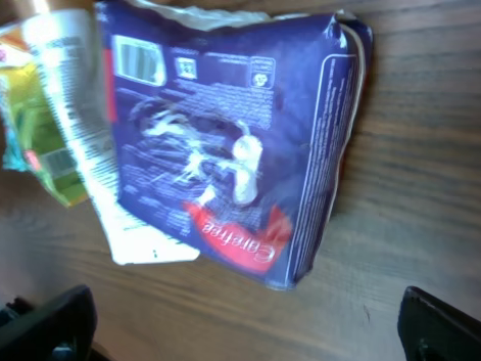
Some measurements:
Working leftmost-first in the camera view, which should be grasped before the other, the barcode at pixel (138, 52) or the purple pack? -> the barcode
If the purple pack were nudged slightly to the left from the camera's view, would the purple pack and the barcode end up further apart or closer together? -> closer together
